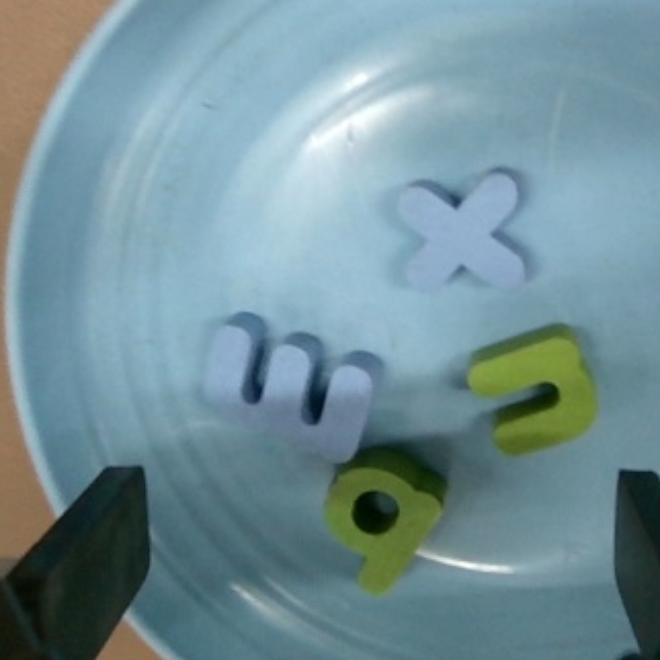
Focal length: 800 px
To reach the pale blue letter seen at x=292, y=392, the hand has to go left.
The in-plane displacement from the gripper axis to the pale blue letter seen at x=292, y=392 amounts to 1 in to the left and 1 in up.
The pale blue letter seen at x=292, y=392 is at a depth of 7 in.
